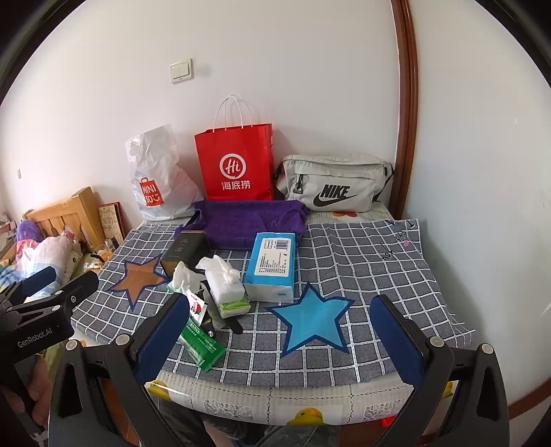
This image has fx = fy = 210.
To land on the red bag at (236,157), should the green packet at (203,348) move up or down on screen?
Answer:
Up
Can you confirm whether the blue tissue pack is wider than 6.7 cm?
Answer:
Yes
If the green packet were pushed to the red bag at (236,157), would it move closer to the viewer or farther from the viewer?
Answer:
Farther
In the image, to move the red bag at (236,157) to the blue tissue pack, is the direction down or up?
Answer:
Down
To end up at the red bag at (236,157), does the blue tissue pack have to move farther from the camera or closer to it?
Answer:
Farther
